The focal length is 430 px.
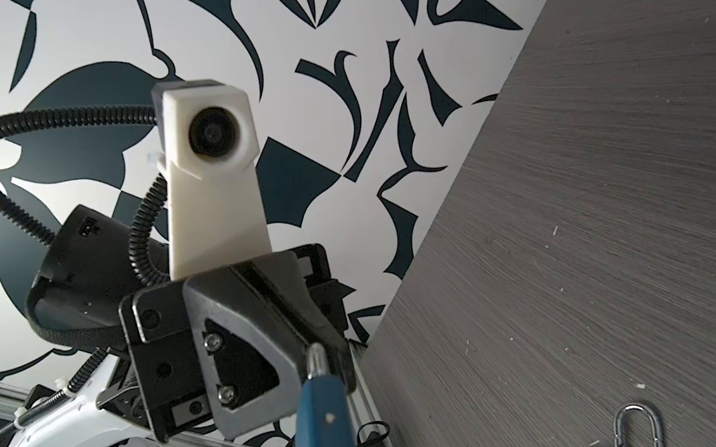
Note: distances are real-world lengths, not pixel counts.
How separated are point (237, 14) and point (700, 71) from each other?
0.547m

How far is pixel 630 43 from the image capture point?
49.4cm

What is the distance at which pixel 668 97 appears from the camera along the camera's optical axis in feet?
1.389

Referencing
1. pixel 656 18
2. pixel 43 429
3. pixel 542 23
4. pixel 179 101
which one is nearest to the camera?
pixel 179 101

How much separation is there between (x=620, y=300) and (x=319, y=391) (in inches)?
14.65

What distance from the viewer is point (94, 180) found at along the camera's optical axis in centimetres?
62.0

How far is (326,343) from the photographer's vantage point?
13.1 centimetres

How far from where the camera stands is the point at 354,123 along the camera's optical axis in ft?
2.331

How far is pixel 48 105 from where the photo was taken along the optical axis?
0.583 meters

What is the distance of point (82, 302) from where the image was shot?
219mm

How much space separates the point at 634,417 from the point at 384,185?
1.633ft

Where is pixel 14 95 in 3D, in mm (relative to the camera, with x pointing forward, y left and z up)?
(568, 469, 163)

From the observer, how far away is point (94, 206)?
2.059 feet

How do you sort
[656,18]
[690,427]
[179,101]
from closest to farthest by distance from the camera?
[179,101] < [690,427] < [656,18]

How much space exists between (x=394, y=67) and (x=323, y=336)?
0.634 meters

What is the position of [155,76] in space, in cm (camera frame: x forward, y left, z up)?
(61.2, 29.4, 19.5)

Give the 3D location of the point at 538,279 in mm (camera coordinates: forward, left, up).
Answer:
(467, -193, -59)

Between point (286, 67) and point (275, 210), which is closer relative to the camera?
point (286, 67)

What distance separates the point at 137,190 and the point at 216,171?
53.9 centimetres

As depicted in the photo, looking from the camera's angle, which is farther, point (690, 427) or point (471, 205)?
point (471, 205)

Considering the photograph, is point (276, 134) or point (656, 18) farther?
point (276, 134)

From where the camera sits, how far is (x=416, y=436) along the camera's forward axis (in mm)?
535

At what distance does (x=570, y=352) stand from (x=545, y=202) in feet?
0.569
